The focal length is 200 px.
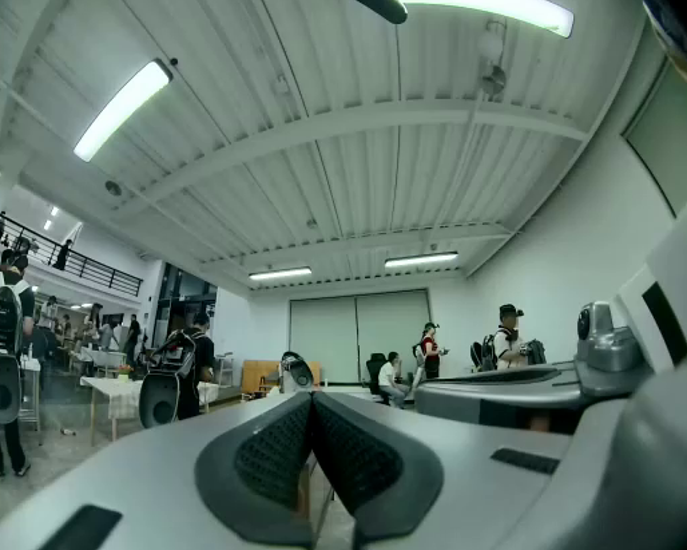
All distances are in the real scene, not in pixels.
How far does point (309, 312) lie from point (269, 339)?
4.484 feet

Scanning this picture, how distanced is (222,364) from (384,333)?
442.8cm

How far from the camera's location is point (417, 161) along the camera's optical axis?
2.152 meters

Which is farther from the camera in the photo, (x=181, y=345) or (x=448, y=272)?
(x=448, y=272)

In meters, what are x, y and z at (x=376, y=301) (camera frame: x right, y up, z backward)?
(0.885, -0.708, -5.433)

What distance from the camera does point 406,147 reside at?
1981mm

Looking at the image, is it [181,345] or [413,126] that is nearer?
[181,345]

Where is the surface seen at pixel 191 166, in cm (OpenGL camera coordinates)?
(-153.8, 119.6, -166.4)

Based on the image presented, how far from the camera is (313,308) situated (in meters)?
5.548

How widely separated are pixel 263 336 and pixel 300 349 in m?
1.110

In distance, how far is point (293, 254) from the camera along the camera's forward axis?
3.605m

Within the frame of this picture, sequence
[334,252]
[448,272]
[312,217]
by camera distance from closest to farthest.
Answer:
[312,217], [334,252], [448,272]

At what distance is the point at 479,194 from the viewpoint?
2664 millimetres

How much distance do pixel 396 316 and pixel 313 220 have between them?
346.6cm

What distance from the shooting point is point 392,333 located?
16.662 ft

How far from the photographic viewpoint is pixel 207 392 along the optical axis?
6.366 ft

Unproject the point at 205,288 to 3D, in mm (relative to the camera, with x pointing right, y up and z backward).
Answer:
(-4477, -368, -5659)

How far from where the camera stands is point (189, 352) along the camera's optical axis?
136.3cm

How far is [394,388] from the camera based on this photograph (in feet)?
12.335

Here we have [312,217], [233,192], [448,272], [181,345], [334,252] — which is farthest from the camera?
[448,272]

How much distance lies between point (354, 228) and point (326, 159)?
1.363m

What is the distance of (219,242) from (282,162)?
6.885 ft
